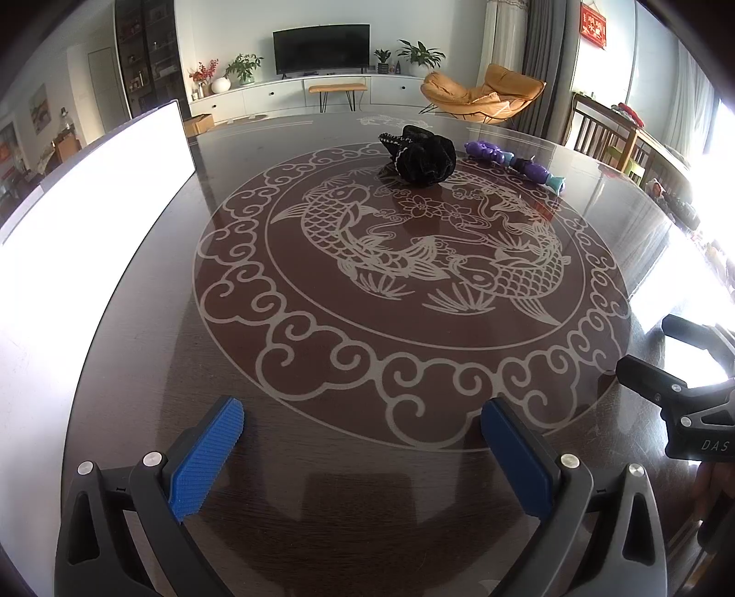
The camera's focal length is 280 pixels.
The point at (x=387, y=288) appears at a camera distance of 0.16 m.
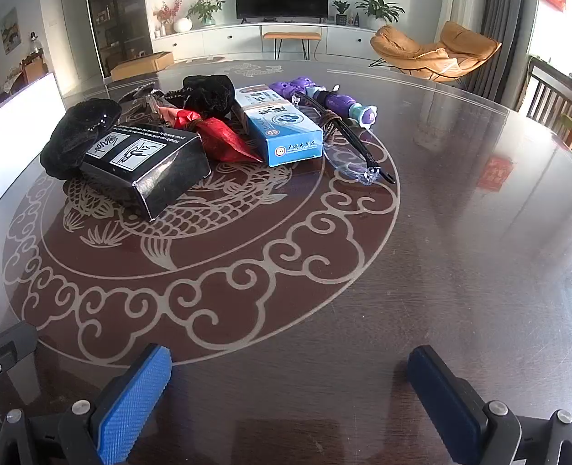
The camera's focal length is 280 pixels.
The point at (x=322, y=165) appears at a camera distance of 0.20 m.
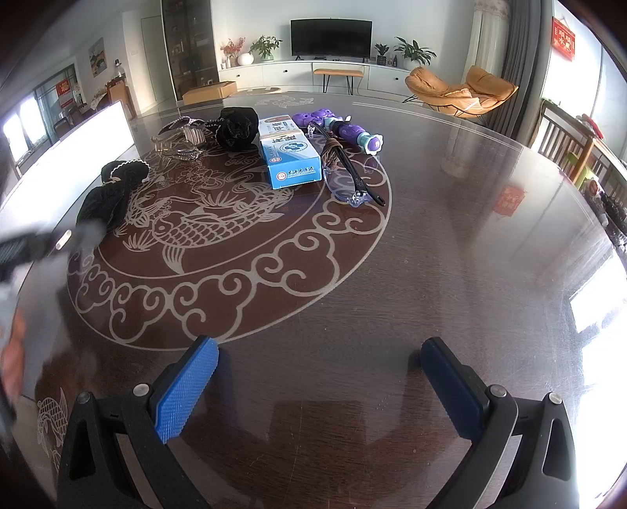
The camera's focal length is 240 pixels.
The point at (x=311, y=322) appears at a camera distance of 0.12 m.
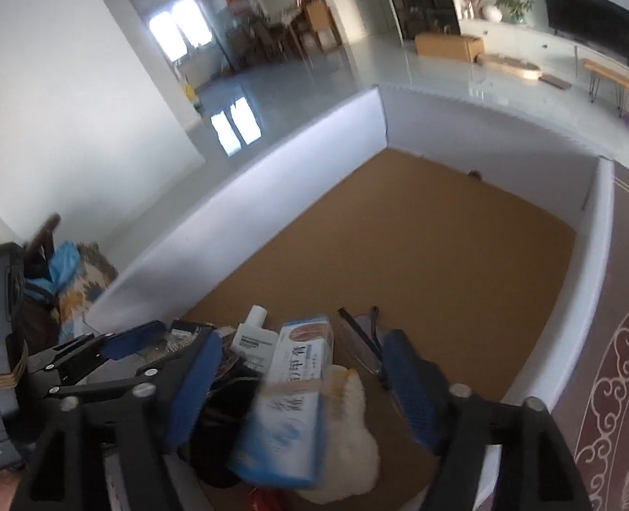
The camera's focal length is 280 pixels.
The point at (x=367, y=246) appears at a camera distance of 0.28 m.
